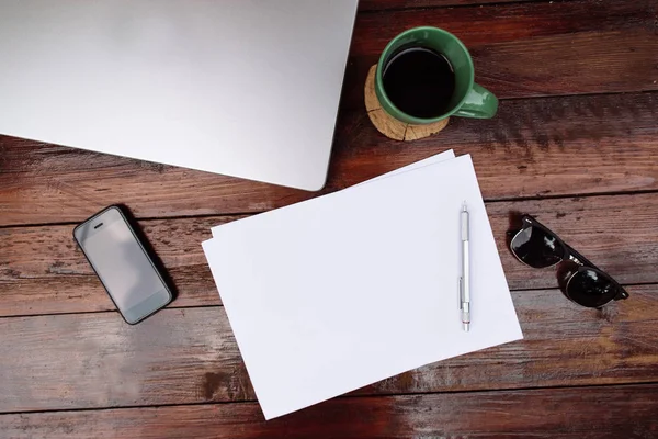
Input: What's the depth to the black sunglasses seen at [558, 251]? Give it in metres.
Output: Approximately 0.777 metres.
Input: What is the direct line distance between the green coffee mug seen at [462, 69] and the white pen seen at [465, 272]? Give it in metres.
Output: approx 0.214 metres
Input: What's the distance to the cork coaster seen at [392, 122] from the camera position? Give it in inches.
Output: 30.1 inches, roughly.
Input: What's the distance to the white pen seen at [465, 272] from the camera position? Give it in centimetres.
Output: Estimated at 77.1 centimetres.
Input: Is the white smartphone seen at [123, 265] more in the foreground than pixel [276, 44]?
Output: no
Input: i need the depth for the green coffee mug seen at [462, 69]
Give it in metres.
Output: It's roughly 0.700 metres from the lens.
